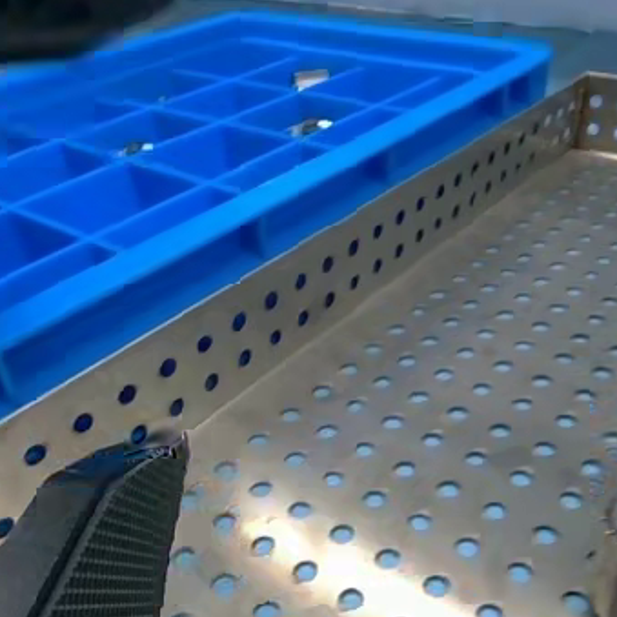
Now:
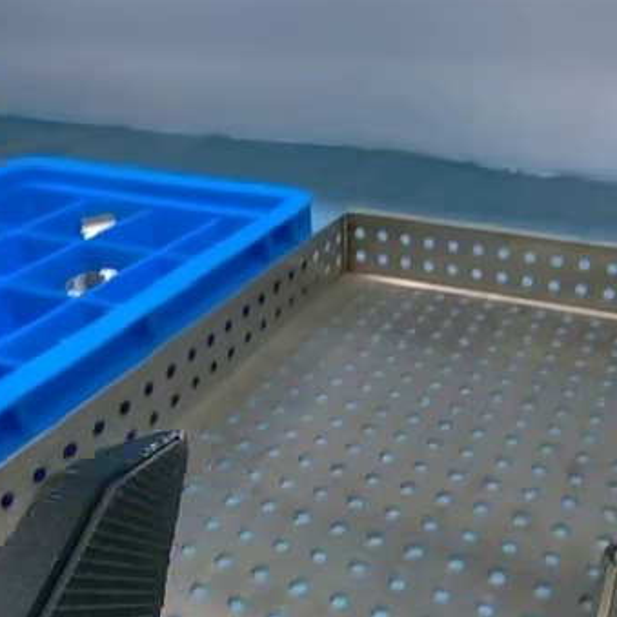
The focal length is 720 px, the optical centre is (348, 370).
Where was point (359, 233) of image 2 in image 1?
[595, 102]
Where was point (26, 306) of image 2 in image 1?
[244, 149]
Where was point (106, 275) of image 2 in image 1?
[323, 125]
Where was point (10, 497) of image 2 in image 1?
[242, 316]
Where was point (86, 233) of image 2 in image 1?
[300, 86]
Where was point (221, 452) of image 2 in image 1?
[444, 307]
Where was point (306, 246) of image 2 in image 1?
[538, 109]
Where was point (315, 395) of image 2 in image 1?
[545, 263]
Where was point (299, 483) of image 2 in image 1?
[532, 345]
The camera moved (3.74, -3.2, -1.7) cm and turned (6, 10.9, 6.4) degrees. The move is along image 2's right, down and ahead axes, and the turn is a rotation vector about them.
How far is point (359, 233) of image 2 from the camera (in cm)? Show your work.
Same point in image 1: (595, 102)
Lens distortion: small
Without the rotation = (595, 102) rotated by (-6, -10.9, -6.4) degrees = (420, 177)
Parallax in x = 420 − 359 = 61 px
Pixels from centre = 420 − 348 = 72 px
Depth = (focal length × move right − pixels from centre × move ahead) / parallax = (720 × 3.74 − 72 × (-1.7)) / 61 = (2692.8 − (-122.4)) / 61 = 2815.2 / 61 = 46.2 cm
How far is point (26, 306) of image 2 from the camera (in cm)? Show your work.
Same point in image 1: (244, 149)
Lens distortion: small
Without the rotation = (244, 149) rotated by (-6, -10.9, -6.4) degrees = (82, 241)
Parallax in y = 241 − 306 = -65 px
Pixels from centre = 241 − 370 = -129 px
Depth = (focal length × move down − pixels from centre × move ahead) / parallax = (720 × (-3.2) − (-129) × (-1.7)) / (-65) = (-2304 − 219.3) / (-65) = -2523.3 / (-65) = 38.8 cm
